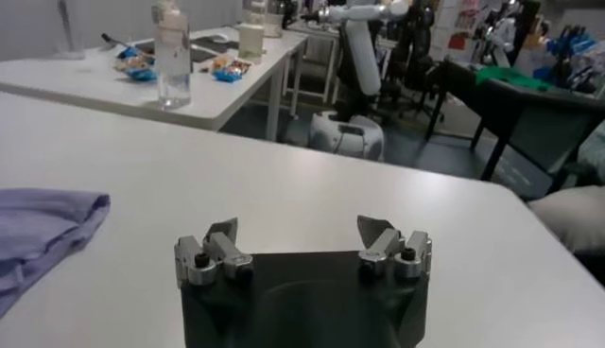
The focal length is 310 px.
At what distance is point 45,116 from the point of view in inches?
21.69

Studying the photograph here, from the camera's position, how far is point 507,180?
2587mm

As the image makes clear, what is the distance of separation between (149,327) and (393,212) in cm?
33.9

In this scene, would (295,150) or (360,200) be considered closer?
(360,200)

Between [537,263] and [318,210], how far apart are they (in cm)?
29.8

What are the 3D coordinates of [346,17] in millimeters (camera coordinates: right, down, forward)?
(232, -915, 1785)

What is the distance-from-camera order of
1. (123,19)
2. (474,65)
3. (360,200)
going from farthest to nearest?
(474,65), (123,19), (360,200)

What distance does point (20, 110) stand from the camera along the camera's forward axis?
55.8 cm

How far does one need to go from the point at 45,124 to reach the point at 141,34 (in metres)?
2.27

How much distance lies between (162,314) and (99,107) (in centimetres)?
57.4

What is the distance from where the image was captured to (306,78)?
14.952 feet

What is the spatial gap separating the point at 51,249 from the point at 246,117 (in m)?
2.76

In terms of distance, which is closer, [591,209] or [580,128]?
[591,209]

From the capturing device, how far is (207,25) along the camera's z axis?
344.1 cm

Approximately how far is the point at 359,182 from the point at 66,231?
1.294ft

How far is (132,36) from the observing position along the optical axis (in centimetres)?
229.3

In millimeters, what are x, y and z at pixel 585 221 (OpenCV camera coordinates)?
(880, 139, 977)

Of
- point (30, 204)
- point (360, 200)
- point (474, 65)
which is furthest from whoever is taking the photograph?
point (474, 65)

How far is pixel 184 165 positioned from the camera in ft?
1.58

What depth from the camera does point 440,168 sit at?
2603mm

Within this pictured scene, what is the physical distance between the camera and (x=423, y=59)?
346.1cm

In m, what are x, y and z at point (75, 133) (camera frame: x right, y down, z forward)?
(-0.385, -0.073, 0.517)
